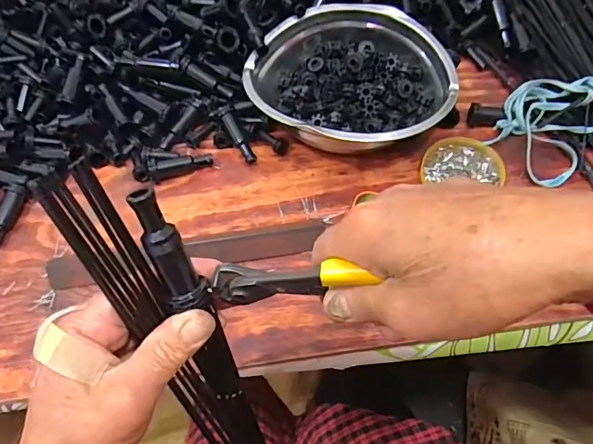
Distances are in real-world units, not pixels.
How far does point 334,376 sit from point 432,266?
1.891 feet

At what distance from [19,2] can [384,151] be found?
44.9cm

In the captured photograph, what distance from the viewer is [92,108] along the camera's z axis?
52.0cm

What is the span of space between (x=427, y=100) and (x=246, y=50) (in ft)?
0.681

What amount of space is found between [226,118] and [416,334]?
396 mm

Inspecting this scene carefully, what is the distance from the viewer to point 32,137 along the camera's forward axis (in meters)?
0.527

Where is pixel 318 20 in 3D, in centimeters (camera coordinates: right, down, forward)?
(2.6, -22.9, 54.3)

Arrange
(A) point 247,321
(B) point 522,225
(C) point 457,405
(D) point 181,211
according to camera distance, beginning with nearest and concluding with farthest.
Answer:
(B) point 522,225 → (A) point 247,321 → (D) point 181,211 → (C) point 457,405

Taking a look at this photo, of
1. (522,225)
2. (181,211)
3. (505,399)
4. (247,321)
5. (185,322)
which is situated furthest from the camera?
(505,399)

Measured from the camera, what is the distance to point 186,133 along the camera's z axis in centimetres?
52.8

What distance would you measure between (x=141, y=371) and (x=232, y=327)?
0.647 ft

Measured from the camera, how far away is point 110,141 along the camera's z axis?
514mm

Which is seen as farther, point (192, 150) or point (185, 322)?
point (192, 150)

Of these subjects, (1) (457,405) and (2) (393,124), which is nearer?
(2) (393,124)

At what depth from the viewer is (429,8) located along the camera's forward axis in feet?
1.841

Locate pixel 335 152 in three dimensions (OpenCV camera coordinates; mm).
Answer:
(44, -75, 515)

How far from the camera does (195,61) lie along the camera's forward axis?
0.540m

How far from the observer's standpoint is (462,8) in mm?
565

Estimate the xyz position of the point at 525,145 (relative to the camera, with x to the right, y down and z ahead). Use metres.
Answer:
(0.248, -0.083, 0.498)

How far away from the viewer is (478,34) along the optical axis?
1.863ft

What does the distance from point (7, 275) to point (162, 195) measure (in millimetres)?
168

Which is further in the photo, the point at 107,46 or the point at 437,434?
the point at 107,46

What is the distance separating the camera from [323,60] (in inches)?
21.13
